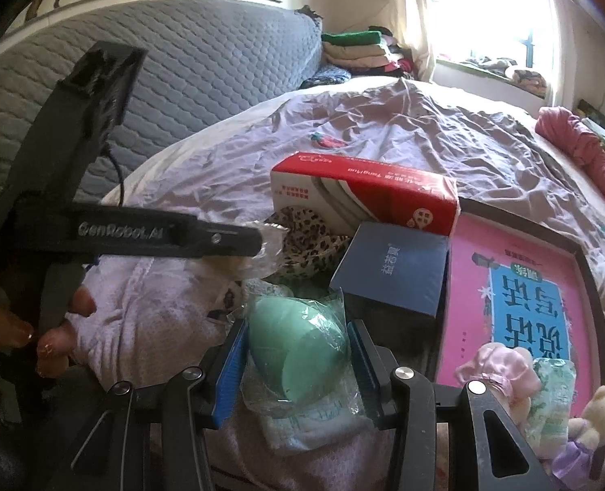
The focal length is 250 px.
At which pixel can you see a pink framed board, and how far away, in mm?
(513, 267), 206 mm

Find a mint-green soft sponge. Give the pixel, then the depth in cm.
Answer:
(294, 348), 9.0 cm

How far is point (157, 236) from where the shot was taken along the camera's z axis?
0.085 meters

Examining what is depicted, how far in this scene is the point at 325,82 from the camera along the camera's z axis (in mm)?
1146

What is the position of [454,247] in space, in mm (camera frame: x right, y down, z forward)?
(163, 0, 232)

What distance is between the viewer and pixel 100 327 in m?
0.200

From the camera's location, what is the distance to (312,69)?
1.294m

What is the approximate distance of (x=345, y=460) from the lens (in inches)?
4.53

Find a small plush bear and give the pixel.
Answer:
(594, 417)

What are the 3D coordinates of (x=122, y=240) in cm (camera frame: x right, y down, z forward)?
(-6.6, -0.3, 7.4)

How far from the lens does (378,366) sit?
0.080 metres

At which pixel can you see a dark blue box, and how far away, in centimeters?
(391, 267), 16.5 centimeters

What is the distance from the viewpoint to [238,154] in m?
0.461

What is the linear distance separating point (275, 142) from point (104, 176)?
0.410 metres

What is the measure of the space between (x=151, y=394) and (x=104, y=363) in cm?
19.7

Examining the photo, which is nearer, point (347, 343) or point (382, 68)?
point (347, 343)

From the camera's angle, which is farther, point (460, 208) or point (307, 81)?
point (307, 81)

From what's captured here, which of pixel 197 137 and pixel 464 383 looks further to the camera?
pixel 197 137

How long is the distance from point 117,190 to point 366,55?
179.4cm

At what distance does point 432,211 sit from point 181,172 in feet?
1.411

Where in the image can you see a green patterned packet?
(553, 392)

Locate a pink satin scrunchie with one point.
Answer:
(496, 368)

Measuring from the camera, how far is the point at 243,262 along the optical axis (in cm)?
15.6
